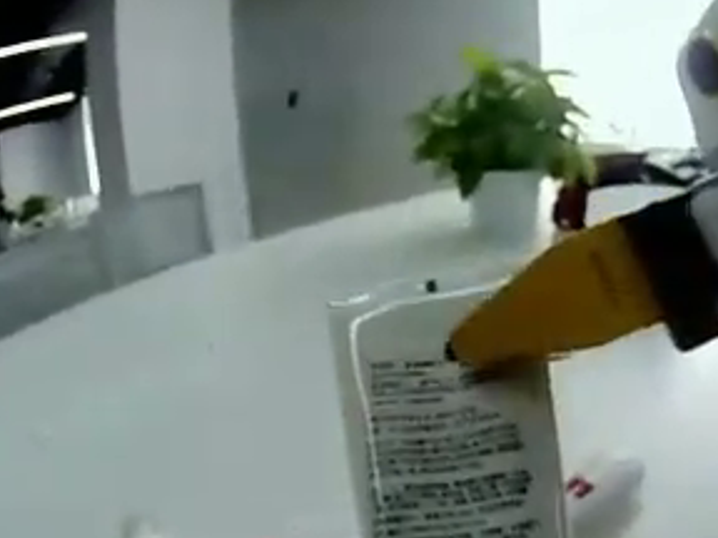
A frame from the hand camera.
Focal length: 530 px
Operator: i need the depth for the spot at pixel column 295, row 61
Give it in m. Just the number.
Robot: 3.06
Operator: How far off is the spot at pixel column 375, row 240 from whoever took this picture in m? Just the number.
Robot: 1.09
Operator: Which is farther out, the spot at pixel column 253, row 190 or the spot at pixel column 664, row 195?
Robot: spot at pixel column 253, row 190
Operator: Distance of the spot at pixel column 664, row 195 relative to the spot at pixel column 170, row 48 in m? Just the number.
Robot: 2.55
